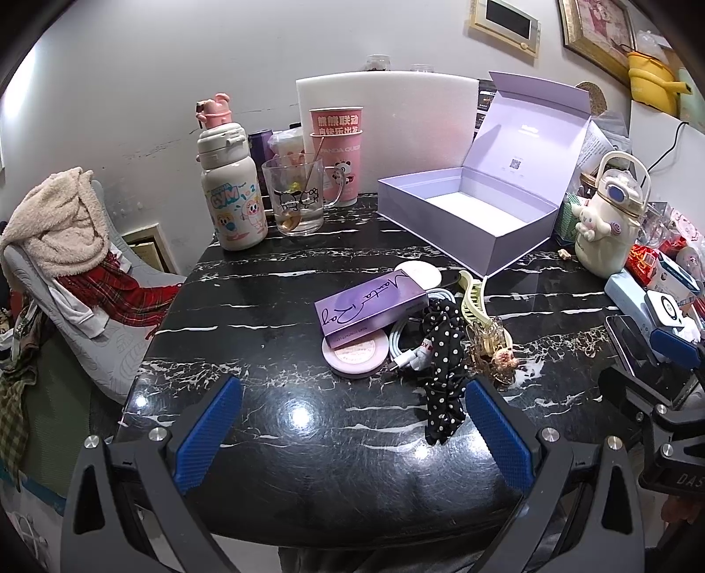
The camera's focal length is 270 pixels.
Q: Counting pixel rows from the top of the image, which of the polka-dot scrunchie or the cartoon bottle seen at 228,177 has the higher row index?
A: the polka-dot scrunchie
Q: Splitting the photo down the middle, which half would be safe to throw away if the cartoon bottle seen at 228,177 is needed, right or left?
A: right
Q: If a lamp at the camera lit two equally pale objects, which would get less light, the cartoon bottle seen at 228,177 or the polka-dot scrunchie?
A: the cartoon bottle
Q: Horizontally speaking, is the pink round compact between the cartoon bottle seen at 228,177 and the right edge of the image?
A: yes
Q: If objects in the photo were listed from top to bottom, which of the pink round compact or the cartoon bottle seen at 228,177 would come later?
A: the pink round compact
Q: If both were identical tools, which would look smaller to this wrist camera, the cartoon bottle seen at 228,177 or the polka-dot scrunchie?
A: the cartoon bottle
